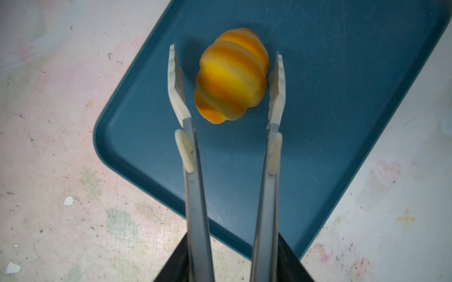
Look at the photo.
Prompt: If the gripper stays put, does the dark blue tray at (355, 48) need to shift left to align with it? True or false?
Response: True

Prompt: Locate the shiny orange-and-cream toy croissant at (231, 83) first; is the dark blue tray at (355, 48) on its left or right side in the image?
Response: Right

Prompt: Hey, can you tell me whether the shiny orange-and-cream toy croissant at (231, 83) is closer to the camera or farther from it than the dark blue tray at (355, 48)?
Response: Closer

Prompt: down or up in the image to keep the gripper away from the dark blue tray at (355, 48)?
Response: Down

